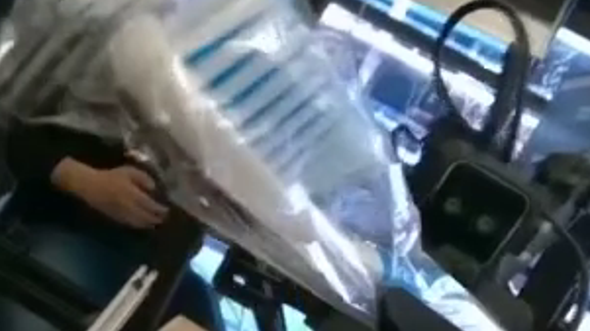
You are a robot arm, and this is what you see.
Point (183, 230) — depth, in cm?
63.2
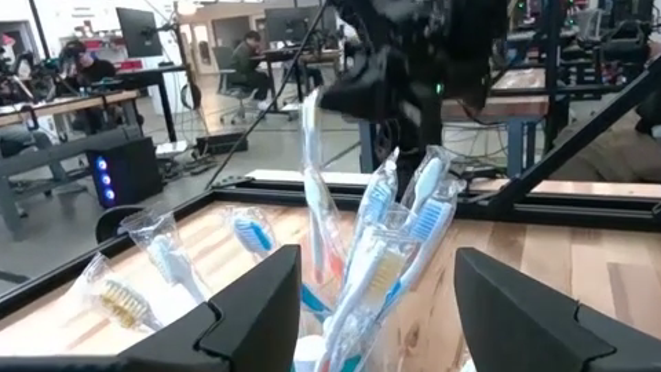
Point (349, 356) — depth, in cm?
24.3
